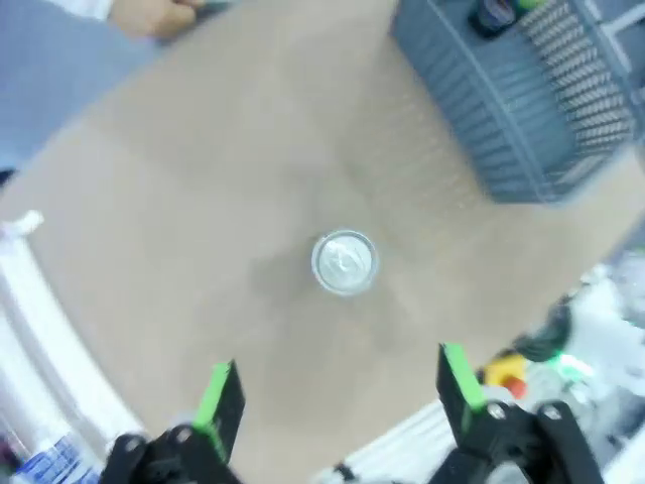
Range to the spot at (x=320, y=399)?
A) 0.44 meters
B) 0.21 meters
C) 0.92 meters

A) 0.44 meters

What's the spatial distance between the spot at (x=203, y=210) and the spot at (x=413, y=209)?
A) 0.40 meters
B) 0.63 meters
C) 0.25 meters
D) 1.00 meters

C) 0.25 meters

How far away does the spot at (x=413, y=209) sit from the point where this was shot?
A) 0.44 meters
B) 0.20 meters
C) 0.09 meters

A) 0.44 meters

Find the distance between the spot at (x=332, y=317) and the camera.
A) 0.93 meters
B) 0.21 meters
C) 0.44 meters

C) 0.44 meters

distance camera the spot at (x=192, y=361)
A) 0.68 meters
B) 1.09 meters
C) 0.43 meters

C) 0.43 meters

